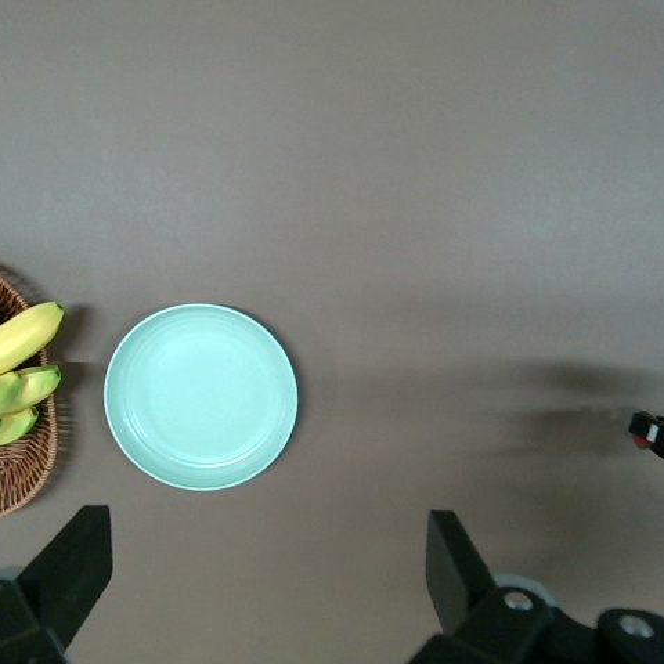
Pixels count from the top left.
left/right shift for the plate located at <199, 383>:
101 mm to the left
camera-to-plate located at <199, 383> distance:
567 mm
